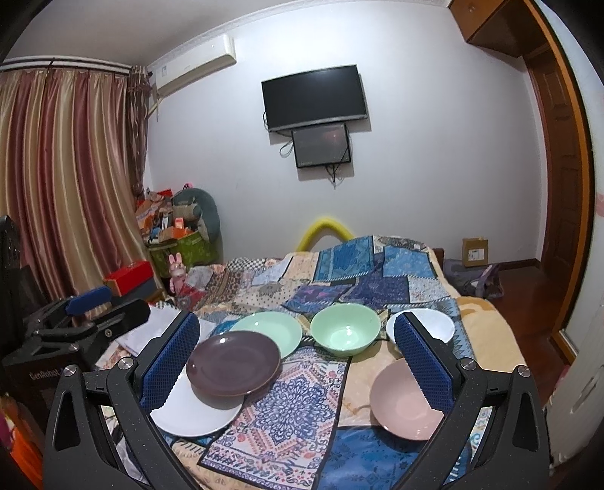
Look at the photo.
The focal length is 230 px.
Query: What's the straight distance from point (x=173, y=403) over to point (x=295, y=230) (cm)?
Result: Around 160.7 centimetres, point to point.
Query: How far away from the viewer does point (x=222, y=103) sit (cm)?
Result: It's roughly 163.2 centimetres from the lens.
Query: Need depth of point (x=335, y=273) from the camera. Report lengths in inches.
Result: 37.0 inches or so.
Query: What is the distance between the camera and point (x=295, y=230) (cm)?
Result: Maybe 185.5 centimetres.
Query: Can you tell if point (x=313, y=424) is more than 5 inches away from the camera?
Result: Yes
